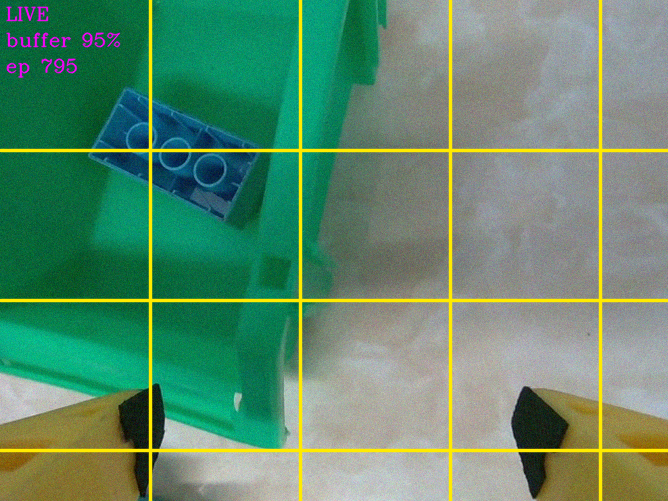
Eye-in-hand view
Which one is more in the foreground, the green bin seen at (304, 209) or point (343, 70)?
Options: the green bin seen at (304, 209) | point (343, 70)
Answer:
the green bin seen at (304, 209)
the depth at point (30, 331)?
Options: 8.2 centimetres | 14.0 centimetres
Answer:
14.0 centimetres
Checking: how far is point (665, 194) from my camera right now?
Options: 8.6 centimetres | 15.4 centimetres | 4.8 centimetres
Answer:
15.4 centimetres
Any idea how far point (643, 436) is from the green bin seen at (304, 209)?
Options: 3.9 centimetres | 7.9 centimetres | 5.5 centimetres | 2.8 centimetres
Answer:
7.9 centimetres
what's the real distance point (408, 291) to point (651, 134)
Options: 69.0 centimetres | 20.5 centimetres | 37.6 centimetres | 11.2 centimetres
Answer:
11.2 centimetres
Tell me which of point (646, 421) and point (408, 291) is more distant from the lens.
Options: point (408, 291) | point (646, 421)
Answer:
point (408, 291)
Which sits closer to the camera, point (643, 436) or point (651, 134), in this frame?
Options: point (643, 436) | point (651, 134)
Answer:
point (643, 436)
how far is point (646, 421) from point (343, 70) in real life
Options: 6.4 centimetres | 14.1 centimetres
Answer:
14.1 centimetres
